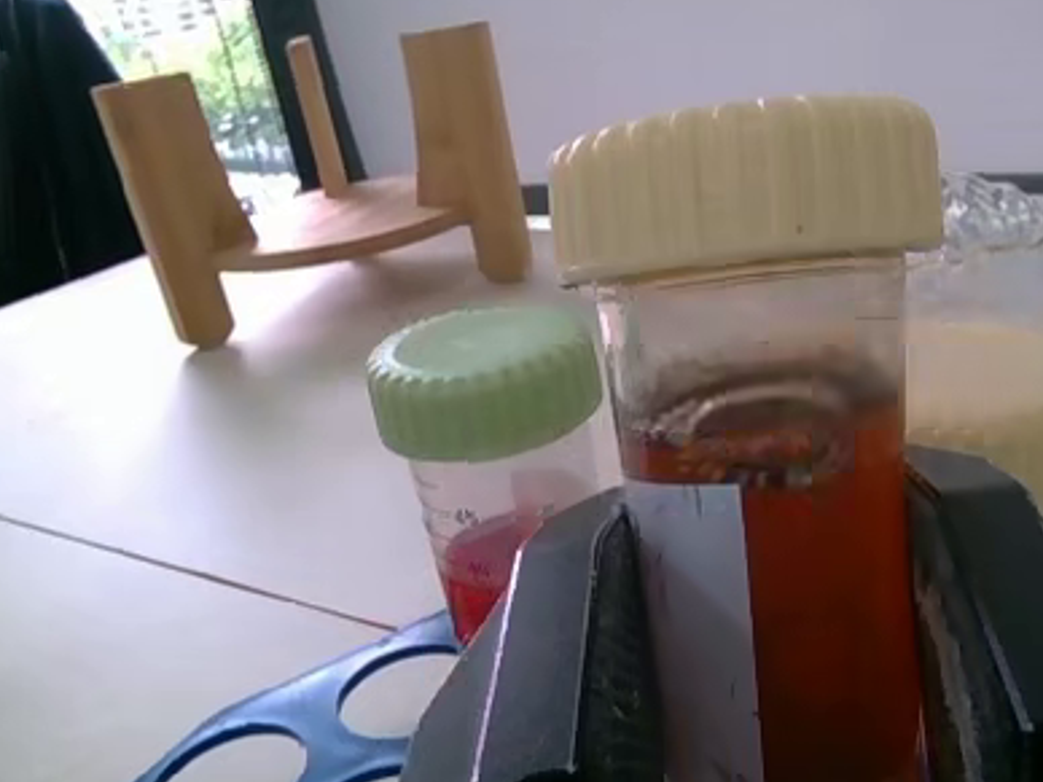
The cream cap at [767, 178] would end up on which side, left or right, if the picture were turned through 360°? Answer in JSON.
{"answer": "right"}
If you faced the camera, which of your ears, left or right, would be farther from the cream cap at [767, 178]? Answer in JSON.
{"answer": "right"}
